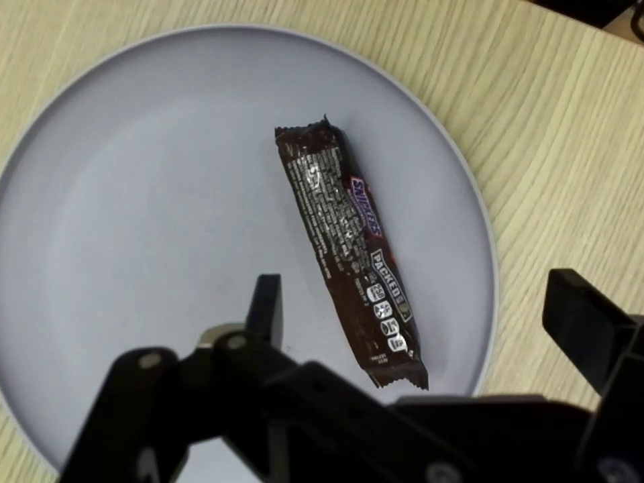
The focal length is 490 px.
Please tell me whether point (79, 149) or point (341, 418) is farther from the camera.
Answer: point (79, 149)
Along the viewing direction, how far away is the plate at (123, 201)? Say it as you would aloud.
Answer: two hundred sixty-three millimetres
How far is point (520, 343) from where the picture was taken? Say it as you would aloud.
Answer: two hundred fifty-four millimetres
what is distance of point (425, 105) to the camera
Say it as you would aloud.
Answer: two hundred fifty-seven millimetres
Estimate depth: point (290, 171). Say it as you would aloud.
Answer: two hundred forty-seven millimetres
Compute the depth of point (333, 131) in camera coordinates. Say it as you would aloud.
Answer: two hundred forty-two millimetres
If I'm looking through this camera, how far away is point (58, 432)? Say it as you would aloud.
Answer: two hundred fifty-eight millimetres
